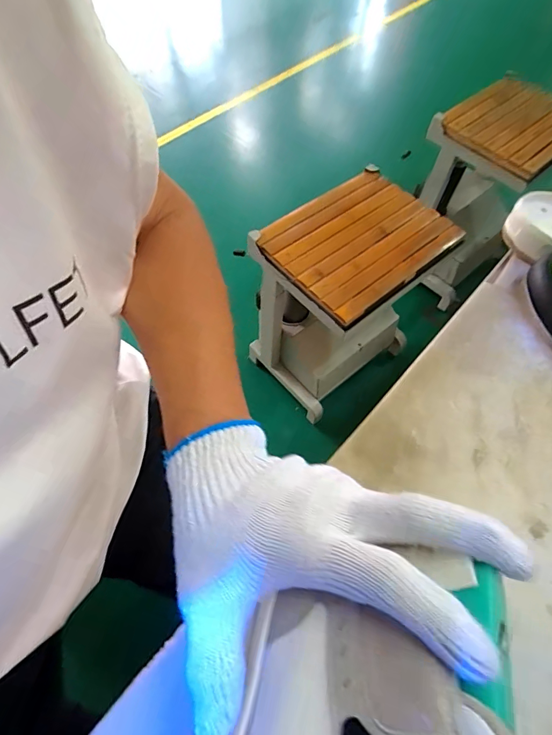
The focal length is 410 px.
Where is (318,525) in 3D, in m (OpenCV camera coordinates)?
(0.021, 0.080, 0.209)

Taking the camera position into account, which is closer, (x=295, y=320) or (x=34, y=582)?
(x=34, y=582)

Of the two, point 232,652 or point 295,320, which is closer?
point 232,652

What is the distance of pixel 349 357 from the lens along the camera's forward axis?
111.4cm

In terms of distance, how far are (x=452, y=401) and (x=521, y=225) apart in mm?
226

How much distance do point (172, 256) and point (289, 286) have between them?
50.1 cm

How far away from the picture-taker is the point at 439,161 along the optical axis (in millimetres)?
1096

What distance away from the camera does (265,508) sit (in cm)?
21.9

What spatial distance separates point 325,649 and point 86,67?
0.297m

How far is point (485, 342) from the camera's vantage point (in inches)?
16.27

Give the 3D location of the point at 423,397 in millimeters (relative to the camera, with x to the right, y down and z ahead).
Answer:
(138, 28, 382)

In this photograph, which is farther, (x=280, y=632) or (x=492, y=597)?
(x=280, y=632)

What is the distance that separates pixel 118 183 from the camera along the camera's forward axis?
238 millimetres

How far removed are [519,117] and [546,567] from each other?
122.2 cm

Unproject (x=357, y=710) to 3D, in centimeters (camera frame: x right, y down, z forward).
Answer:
(3.4, 14.3, 17.1)

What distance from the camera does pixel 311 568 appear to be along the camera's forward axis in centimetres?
19.4

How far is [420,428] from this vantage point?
36.6 centimetres

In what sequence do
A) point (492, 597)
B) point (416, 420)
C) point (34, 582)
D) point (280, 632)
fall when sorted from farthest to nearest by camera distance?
point (416, 420), point (34, 582), point (280, 632), point (492, 597)

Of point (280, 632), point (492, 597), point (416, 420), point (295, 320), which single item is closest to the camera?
point (492, 597)

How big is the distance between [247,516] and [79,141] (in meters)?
0.210

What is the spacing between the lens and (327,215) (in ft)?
2.982

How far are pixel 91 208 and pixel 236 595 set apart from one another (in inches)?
9.27

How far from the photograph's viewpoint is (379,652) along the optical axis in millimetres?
180
